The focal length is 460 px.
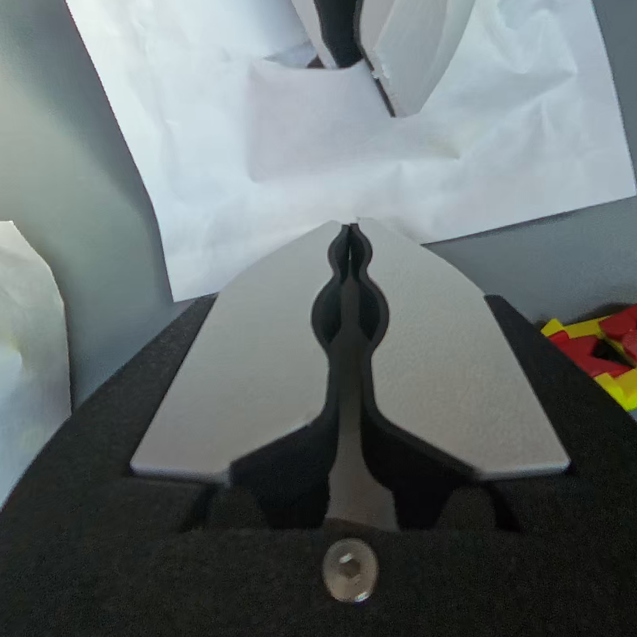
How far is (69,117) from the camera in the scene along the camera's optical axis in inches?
6.43

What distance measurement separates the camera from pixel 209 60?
0.118 m

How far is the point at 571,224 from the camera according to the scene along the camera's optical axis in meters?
0.130

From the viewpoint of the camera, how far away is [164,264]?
6.18 inches

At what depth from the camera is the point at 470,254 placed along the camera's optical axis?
13.7 cm

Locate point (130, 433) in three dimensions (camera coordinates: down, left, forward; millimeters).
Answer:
(16, 27, 75)

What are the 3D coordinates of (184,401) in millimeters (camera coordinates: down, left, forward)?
(12, 21, 78)

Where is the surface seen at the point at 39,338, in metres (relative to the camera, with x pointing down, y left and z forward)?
(0.004, 0.082, 0.146)

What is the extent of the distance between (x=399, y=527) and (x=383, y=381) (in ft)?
0.270

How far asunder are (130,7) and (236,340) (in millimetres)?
92

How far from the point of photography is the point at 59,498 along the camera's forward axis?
68mm

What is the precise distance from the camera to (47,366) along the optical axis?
0.489ft

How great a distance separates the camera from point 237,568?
0.055 meters

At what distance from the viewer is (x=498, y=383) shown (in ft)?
0.250
